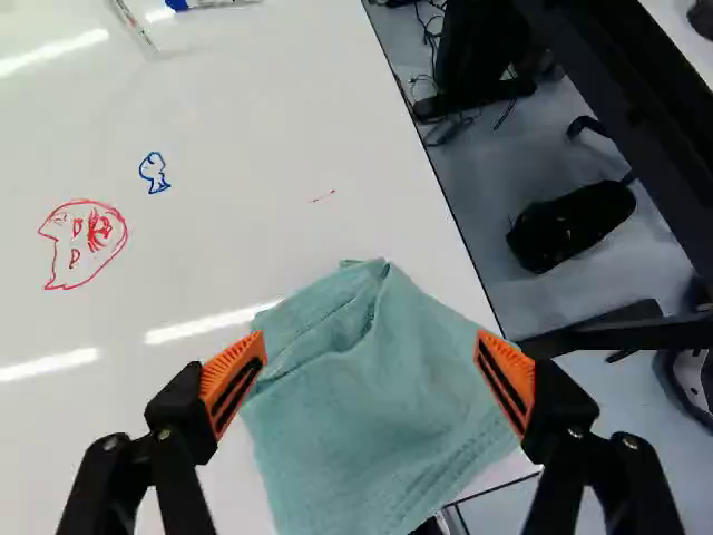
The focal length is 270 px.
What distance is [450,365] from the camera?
0.210 metres

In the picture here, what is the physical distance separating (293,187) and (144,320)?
0.187 metres

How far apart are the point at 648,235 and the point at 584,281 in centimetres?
38.2

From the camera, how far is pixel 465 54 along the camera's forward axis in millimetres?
1052

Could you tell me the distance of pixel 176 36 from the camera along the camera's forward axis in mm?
328

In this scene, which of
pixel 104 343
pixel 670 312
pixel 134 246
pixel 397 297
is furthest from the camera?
pixel 670 312

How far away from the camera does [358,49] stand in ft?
1.047

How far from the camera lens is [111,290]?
9.79 inches

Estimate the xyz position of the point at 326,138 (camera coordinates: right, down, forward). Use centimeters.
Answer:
(-4.3, -15.1, 28.8)

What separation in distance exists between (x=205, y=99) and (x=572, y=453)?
0.429 m

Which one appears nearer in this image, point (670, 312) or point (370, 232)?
point (370, 232)

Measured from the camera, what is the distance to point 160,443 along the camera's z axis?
99mm

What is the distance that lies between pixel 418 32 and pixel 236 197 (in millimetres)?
1700

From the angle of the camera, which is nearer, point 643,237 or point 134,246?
point 134,246

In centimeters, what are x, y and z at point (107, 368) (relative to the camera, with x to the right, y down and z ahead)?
(-23.1, 8.0, 23.1)

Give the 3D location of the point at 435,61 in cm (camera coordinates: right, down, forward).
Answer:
(34.6, -110.0, 133.5)

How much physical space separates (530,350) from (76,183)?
1.173 meters

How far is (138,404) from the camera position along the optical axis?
22.4cm

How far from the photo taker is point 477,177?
116.4 cm

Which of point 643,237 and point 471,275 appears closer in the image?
point 471,275

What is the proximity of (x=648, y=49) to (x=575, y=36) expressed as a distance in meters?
0.167

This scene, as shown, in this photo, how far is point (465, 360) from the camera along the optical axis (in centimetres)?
21.1

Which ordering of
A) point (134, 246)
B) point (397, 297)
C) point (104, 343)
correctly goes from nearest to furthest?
1. point (397, 297)
2. point (104, 343)
3. point (134, 246)
